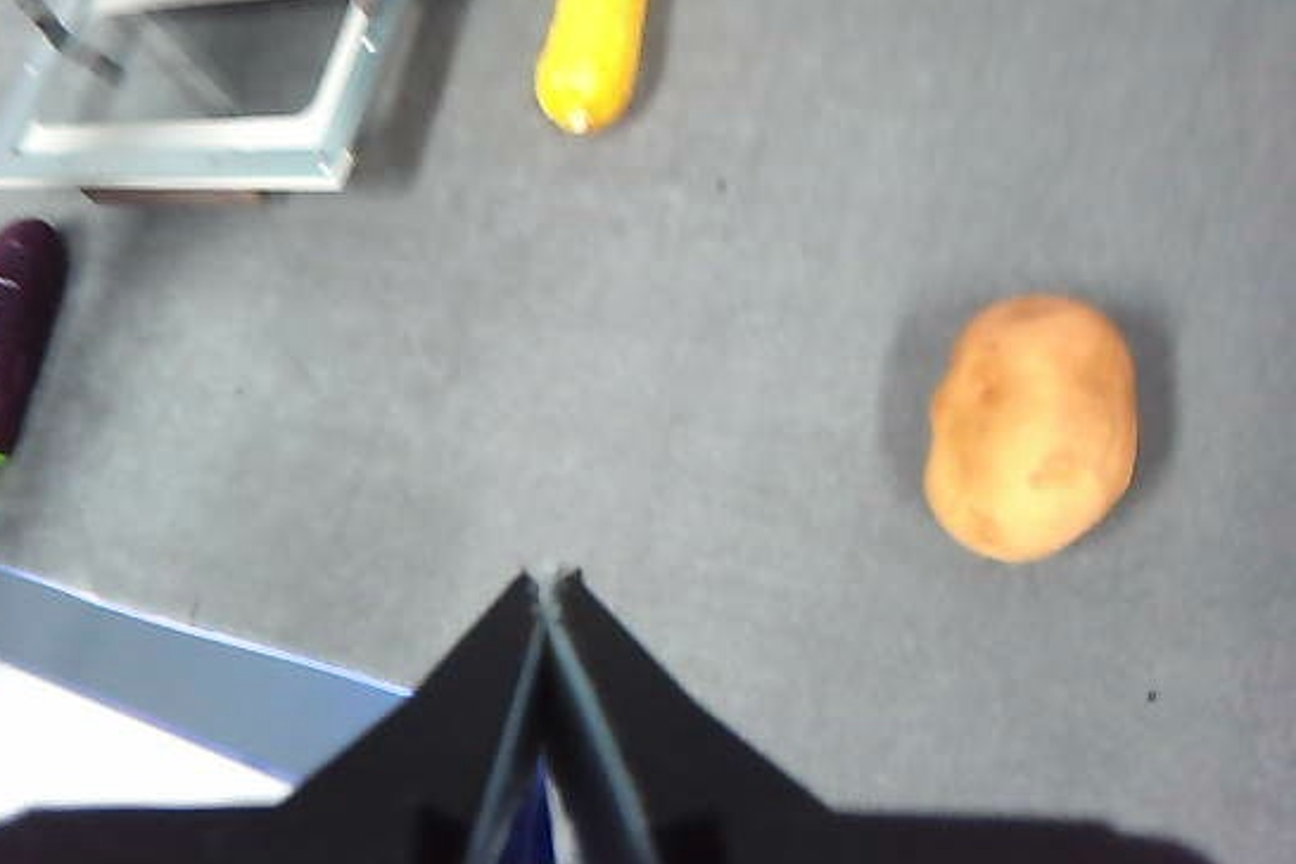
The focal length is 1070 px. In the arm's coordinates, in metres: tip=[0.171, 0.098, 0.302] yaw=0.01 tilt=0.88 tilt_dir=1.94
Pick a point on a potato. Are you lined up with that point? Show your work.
Potato: pixel (1036, 423)
Going straight down, the gripper lands at: (877, 792)
Offset right in the image ~ 0.070 m
Offset up in the image ~ 0.103 m
Image right, in the arm's axes = (cos(yaw), sin(yaw)) = (cos(0.01), sin(0.01)) = (1.000, 0.010)
Image up, in the arm's axes = (-sin(yaw), cos(yaw)) = (-0.010, 1.000)
Move = offset right * image right + offset up * image up = 0.070 * (1.000, 0.010) + 0.103 * (-0.010, 1.000) = (0.069, 0.104) m
Target = tip + move = (0.171, 0.098) + (0.069, 0.104) = (0.240, 0.202) m
Distance to move = sqrt(0.069**2 + 0.104**2) = 0.125 m
Lined up (within 0.02 m)? 0.125 >= 0.02, so no
